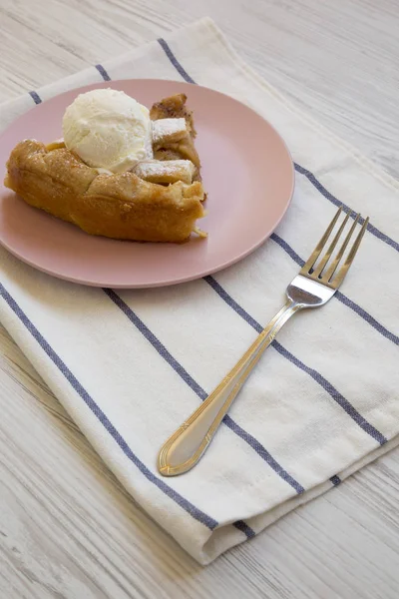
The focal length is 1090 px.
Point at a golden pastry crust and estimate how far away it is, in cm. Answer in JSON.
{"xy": [103, 196], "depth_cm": 59.1}
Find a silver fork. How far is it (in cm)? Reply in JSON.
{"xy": [229, 386], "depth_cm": 53.8}
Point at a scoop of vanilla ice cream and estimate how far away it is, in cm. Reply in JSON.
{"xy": [108, 130], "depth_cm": 60.8}
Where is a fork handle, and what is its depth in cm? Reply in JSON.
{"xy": [215, 403], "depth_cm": 53.2}
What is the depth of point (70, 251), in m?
0.60
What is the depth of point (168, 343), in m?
0.56
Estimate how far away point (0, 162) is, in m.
0.65
